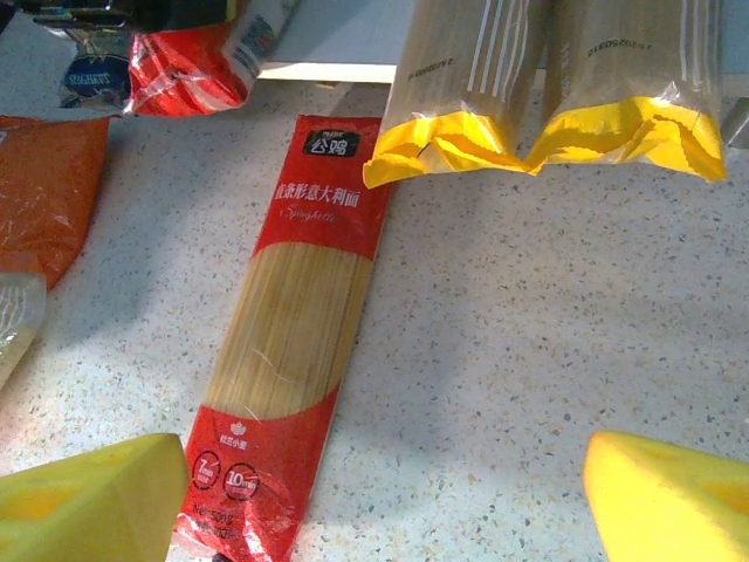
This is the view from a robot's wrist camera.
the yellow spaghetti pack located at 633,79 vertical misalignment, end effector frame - 6.6 centimetres up
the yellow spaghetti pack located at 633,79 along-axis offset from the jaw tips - 13.8 centimetres
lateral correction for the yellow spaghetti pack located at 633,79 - right
